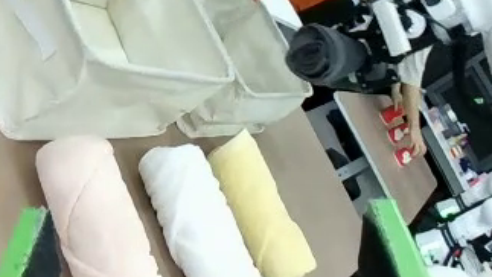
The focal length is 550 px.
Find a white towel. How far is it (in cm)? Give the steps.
Location: (204, 239)
Opposite edges: (169, 249), (233, 218)
Size in the image = √((233 − 169)² + (249 − 218)²) = 71 px
Physical size ≈ 8.0 cm
Distance from the camera = focal length × physical size / size in the image = 550 × 8.0 / 71 = 62.0 cm
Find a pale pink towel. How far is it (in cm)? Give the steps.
Location: (105, 247)
Opposite edges: (69, 265), (145, 236)
Size in the image = √((145 − 69)² + (265 − 236)²) = 81 px
Physical size ≈ 7.2 cm
Distance from the camera = focal length × physical size / size in the image = 550 × 7.2 / 81 = 48.9 cm
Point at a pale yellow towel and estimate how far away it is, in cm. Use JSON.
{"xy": [279, 247], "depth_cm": 69.4}
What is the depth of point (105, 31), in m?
0.754
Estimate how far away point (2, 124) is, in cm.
50.5
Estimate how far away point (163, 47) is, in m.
0.738
